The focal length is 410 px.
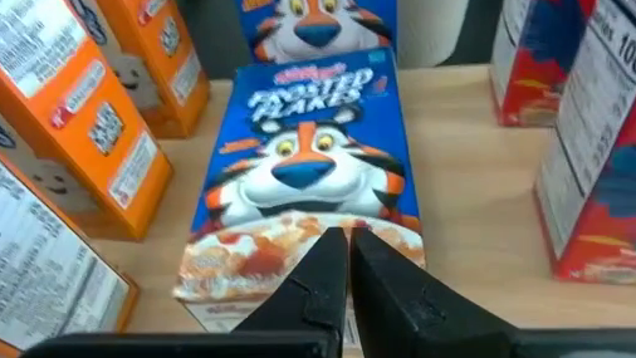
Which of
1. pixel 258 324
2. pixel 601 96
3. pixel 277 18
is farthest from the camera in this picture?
pixel 277 18

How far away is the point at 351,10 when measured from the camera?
18.1 centimetres

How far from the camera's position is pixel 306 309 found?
0.06 m

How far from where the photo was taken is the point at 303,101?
0.550 ft

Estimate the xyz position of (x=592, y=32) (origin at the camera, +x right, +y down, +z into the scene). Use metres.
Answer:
(0.072, -0.039, 0.107)

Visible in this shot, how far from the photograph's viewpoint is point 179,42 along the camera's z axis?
0.689ft

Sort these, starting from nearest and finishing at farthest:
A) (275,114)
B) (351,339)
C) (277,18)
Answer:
(351,339), (275,114), (277,18)

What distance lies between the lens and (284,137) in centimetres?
15.4

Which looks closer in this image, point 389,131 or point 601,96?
point 601,96

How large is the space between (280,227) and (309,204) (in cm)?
1.2

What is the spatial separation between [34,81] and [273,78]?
0.09 m

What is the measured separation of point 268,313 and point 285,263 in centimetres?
5.3

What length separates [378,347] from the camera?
0.08m

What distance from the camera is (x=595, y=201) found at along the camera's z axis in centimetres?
11.4

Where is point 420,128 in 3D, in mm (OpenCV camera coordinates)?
(51, -25, 205)

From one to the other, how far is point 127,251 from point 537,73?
19.3cm

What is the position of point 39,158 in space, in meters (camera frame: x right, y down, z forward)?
(-0.100, -0.007, 0.144)

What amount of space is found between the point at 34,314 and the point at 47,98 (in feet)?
0.22

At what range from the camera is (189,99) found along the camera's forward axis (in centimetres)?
22.3

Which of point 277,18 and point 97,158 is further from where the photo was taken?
point 277,18

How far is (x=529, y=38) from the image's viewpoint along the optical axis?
159 mm

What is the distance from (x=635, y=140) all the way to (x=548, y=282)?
0.220 feet

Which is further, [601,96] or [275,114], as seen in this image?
[275,114]
